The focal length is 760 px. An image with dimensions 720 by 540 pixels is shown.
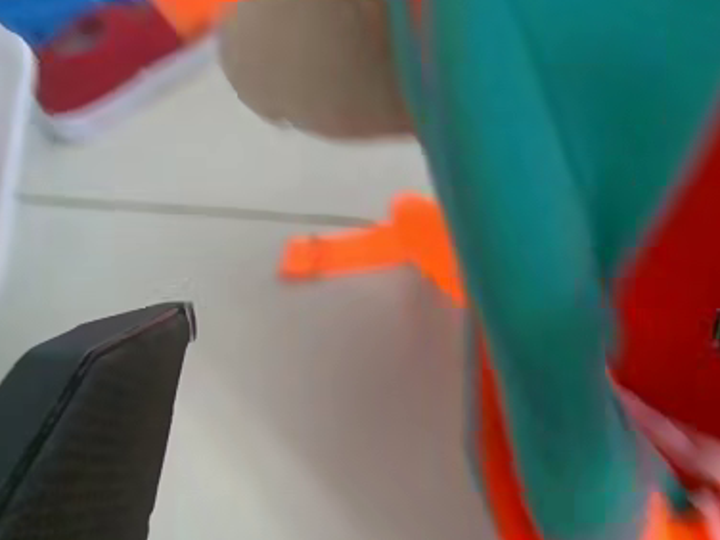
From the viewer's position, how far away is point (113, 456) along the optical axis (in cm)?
7.7

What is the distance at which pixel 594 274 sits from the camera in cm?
9.4

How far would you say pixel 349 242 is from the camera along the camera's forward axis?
1.028 ft

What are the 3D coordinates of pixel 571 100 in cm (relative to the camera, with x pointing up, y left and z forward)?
(1.9, -2.3, 8.3)

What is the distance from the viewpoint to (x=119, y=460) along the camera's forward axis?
7.8cm

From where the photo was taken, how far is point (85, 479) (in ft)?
0.231

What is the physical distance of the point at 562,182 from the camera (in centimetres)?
8.6

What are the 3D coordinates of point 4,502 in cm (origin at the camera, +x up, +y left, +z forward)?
(-1.8, 2.7, 6.0)

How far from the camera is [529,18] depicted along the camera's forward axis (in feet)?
0.259

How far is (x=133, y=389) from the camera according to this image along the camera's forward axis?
8.4cm

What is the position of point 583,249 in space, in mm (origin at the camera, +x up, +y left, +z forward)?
(2, -28, 92)

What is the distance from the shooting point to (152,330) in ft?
0.303
